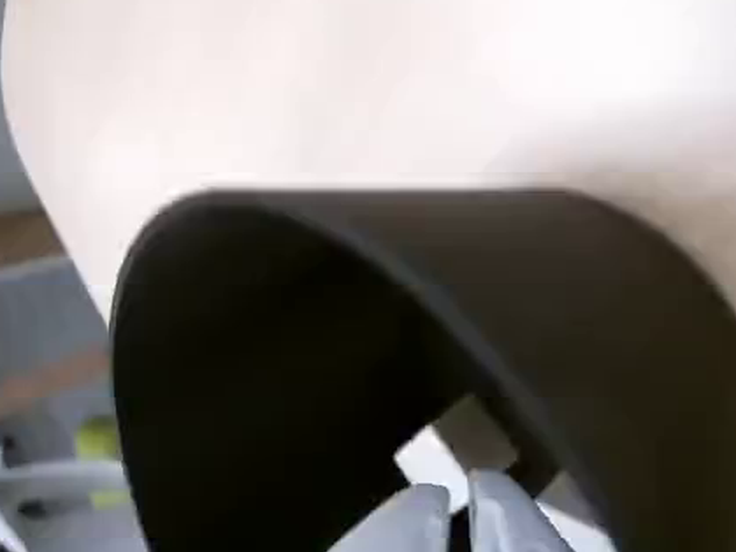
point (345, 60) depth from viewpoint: 7.8 inches
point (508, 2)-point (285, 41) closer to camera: point (508, 2)
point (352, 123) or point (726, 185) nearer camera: point (726, 185)
